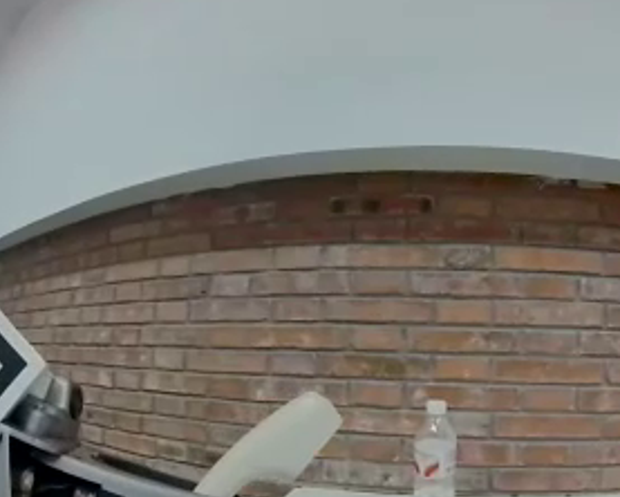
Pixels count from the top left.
Between pixel <419, 370> and the handset located at <276, 444>, the lens is nearest to the handset located at <276, 444>.
Between pixel <151, 272> and pixel <509, 294>, the lens is nearest to pixel <509, 294>.
Between pixel <227, 72> and pixel <580, 195>, the lens is nearest to pixel <580, 195>.
Between pixel <357, 265> and pixel <245, 229>, the lens is nearest to pixel <357, 265>.
